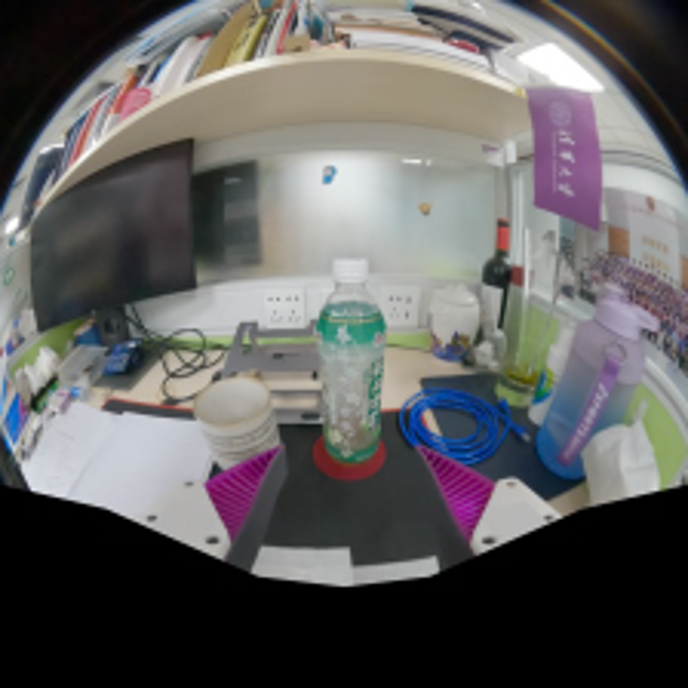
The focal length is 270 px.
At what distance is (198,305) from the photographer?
1.727 feet

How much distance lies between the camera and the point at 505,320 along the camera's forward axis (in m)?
0.44

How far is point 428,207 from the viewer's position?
0.47m

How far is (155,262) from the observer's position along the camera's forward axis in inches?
16.26

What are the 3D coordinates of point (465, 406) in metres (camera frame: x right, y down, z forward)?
(0.180, 0.095, 0.365)

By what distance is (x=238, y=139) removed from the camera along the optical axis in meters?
0.39

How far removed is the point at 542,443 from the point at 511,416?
0.290 ft

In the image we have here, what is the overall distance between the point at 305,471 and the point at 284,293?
34.6 cm

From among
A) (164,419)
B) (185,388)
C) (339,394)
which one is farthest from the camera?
(185,388)

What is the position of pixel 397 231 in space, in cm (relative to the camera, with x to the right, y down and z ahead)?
(10.6, -22.2, 49.8)

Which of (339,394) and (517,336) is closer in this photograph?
(339,394)

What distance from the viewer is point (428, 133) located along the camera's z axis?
387 millimetres

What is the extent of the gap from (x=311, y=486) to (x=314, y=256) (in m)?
0.42

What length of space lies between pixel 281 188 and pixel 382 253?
0.24 meters

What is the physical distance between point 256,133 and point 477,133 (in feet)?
1.45

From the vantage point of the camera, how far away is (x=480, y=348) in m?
0.39

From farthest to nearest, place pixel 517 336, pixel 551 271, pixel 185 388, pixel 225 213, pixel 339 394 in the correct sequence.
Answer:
pixel 225 213, pixel 185 388, pixel 517 336, pixel 551 271, pixel 339 394

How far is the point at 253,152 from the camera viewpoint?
1.347 ft

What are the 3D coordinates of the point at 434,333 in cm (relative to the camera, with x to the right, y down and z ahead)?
(16.2, -1.8, 46.8)

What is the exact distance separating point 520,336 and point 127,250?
2.427 ft

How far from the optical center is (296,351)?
1.584ft

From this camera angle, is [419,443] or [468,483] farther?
[419,443]

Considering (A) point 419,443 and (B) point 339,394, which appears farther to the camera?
(A) point 419,443
